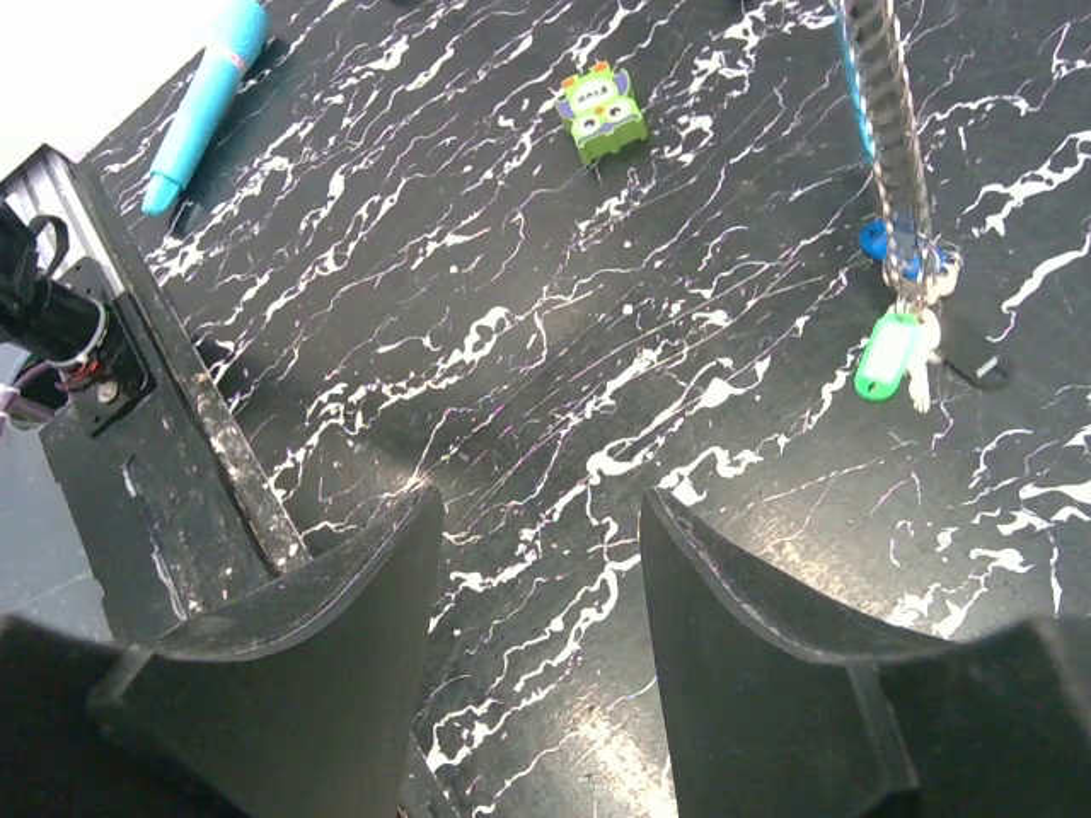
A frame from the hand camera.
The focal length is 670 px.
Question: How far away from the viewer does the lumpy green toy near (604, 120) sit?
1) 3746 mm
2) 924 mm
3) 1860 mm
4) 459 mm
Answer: 4

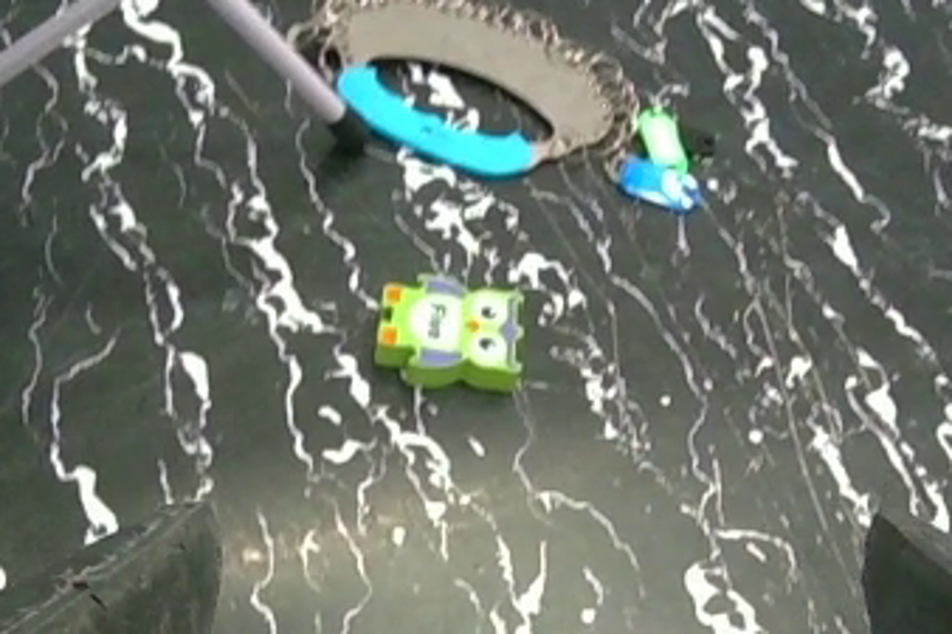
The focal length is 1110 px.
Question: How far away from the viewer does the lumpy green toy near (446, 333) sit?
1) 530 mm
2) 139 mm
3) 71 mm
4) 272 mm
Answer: 1

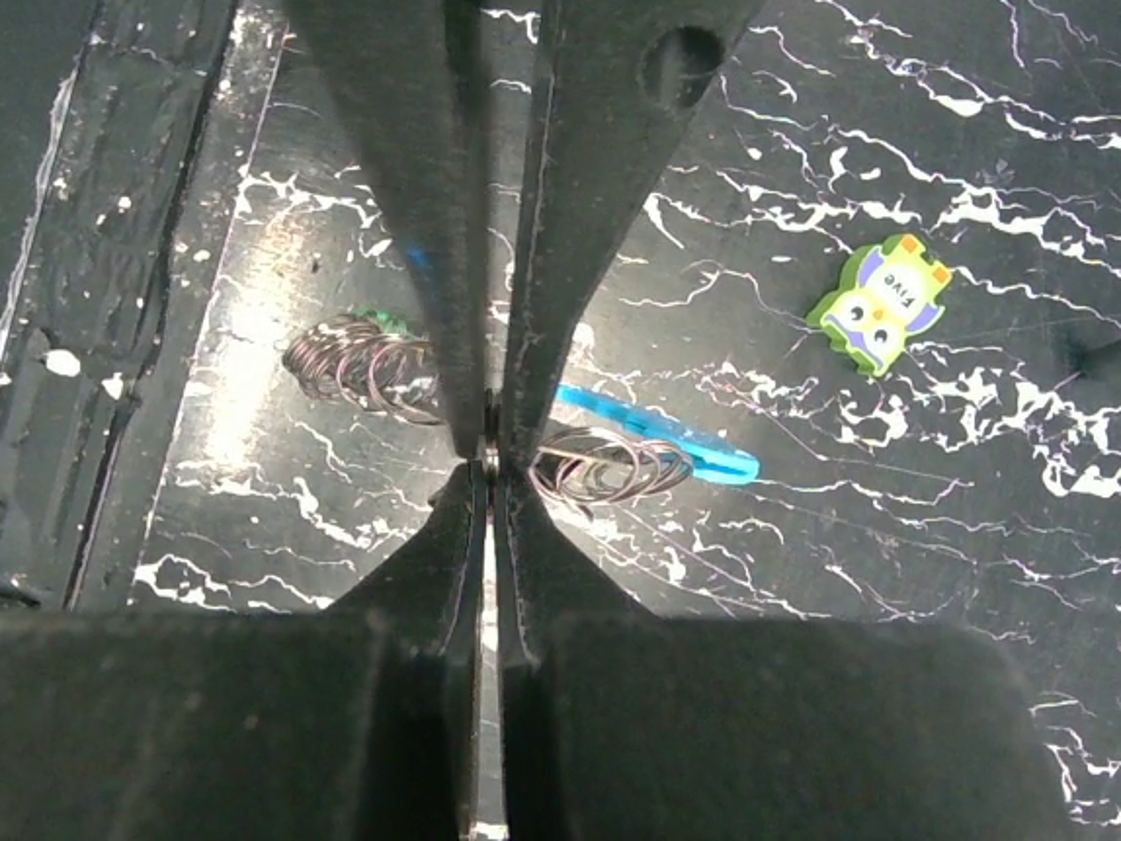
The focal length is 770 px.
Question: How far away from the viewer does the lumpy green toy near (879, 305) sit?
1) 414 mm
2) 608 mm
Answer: 1

